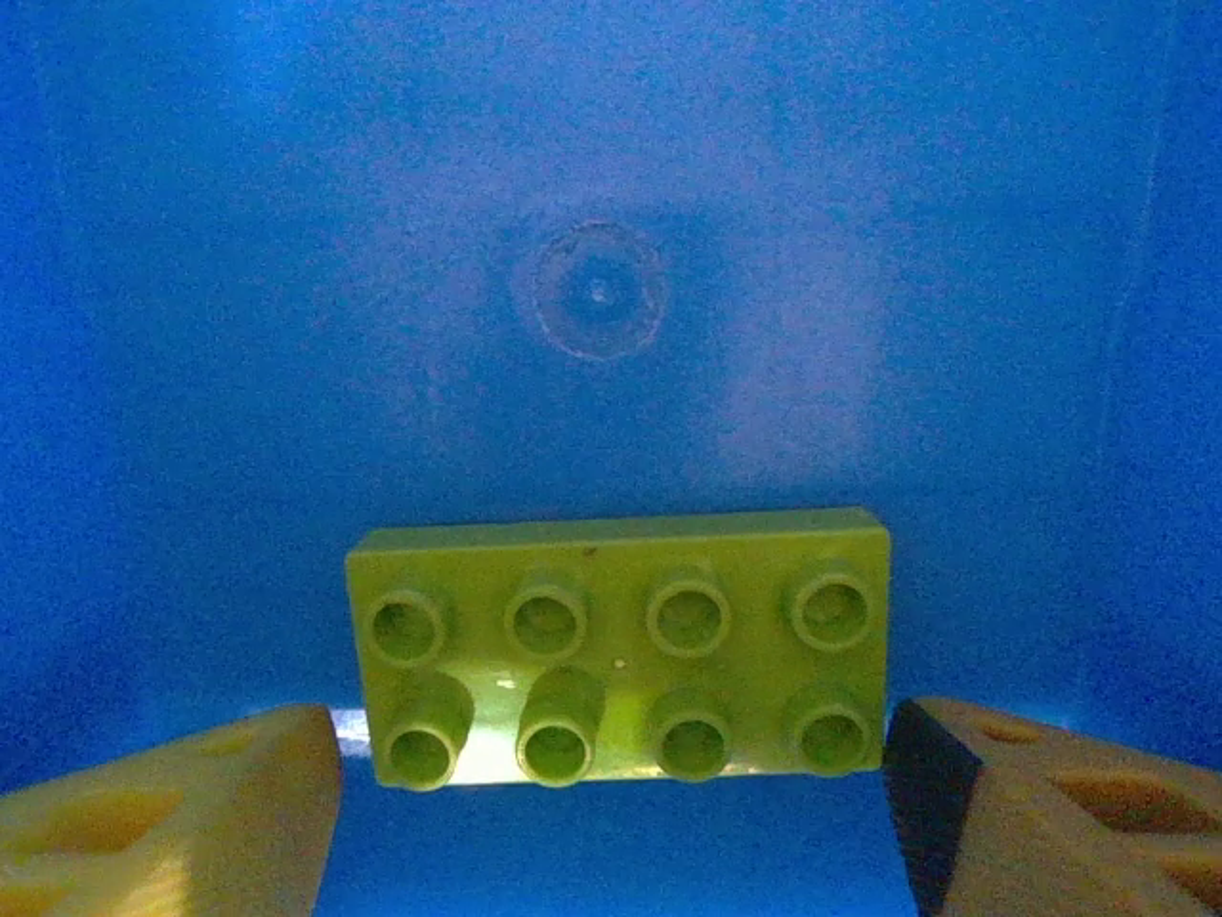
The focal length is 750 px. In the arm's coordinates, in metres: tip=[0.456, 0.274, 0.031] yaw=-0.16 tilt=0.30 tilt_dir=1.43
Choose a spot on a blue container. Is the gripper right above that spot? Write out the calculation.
Blue container: at (892, 266)
Going straight down, the gripper lands at: (614, 744)
Offset right in the image ≈ 0.033 m
Offset up in the image ≈ 0.058 m
Image right, in the arm's axes = (cos(yaw), sin(yaw)) = (cos(-0.16), sin(-0.16)) = (0.987, -0.159)
Image up, in the arm's axes = (-sin(yaw), cos(yaw)) = (0.159, 0.987)
Move = offset right × image right + offset up × image up = 0.033 × (0.987, -0.159) + 0.058 × (0.159, 0.987) = (0.042, 0.052) m
Target = tip + move = (0.456, 0.274) + (0.042, 0.052) = (0.498, 0.326) m
Length of the move = √(0.042² + 0.052²) = 0.067 m
Lined up (within 0.02 m)? 0.067 ≥ 0.02, so no
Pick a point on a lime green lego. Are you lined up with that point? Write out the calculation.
Lime green lego: at (684, 648)
Going straight down, the gripper lands at: (614, 744)
Offset right in the image ≈ 0.008 m
Offset up in the image ≈ 0.014 m
Image right, in the arm's axes = (cos(yaw), sin(yaw)) = (cos(-0.16), sin(-0.16)) = (0.987, -0.159)
Image up, in the arm's axes = (-sin(yaw), cos(yaw)) = (0.159, 0.987)
Move = offset right × image right + offset up × image up = 0.008 × (0.987, -0.159) + 0.014 × (0.159, 0.987) = (0.010, 0.013) m
Target = tip + move = (0.456, 0.274) + (0.010, 0.013) = (0.466, 0.287) m
Length of the move = √(0.010² + 0.013²) = 0.016 m
Lined up (within 0.02 m)? 0.016 < 0.02, so yes
